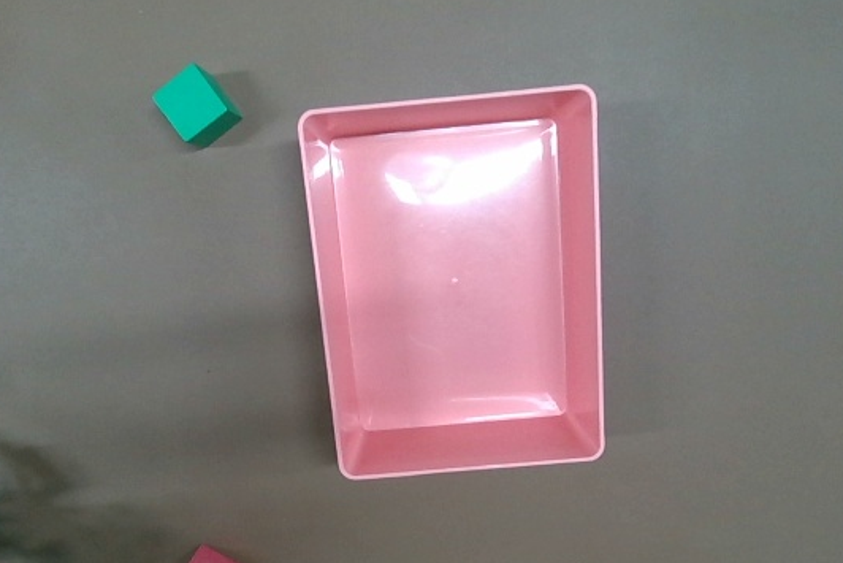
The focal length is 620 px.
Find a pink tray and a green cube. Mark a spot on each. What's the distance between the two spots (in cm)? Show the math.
Pink tray: pixel (453, 206), depth ≈ 59.8 cm
Green cube: pixel (190, 100), depth ≈ 53.4 cm
Difference in the image plane ≈ 24.7 cm
Depth difference = 59.8 - 53.4 = 6.4 cm
Distance = √(difference in the image plane² + depth difference²) = √(24.7² + 6.4²) = 25.5 cm
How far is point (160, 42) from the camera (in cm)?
56.9
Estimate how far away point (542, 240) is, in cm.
60.3
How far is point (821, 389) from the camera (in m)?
0.634
